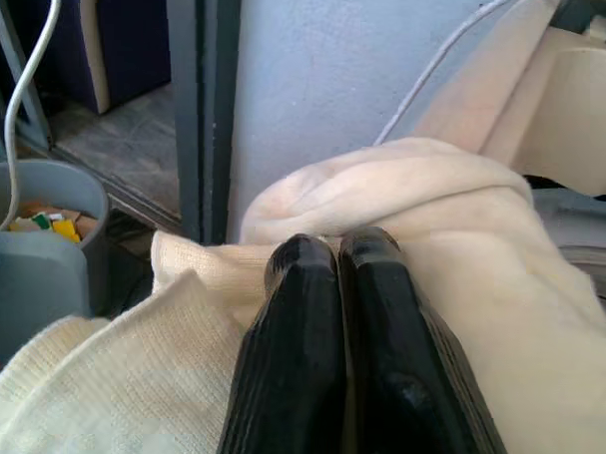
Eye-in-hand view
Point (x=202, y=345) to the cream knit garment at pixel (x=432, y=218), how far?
6.8 centimetres
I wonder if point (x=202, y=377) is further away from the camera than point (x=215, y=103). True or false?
False
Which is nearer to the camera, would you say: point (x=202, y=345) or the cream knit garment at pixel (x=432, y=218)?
Point (x=202, y=345)
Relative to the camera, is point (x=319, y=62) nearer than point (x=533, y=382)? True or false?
False
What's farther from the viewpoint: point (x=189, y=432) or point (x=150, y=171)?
Point (x=150, y=171)
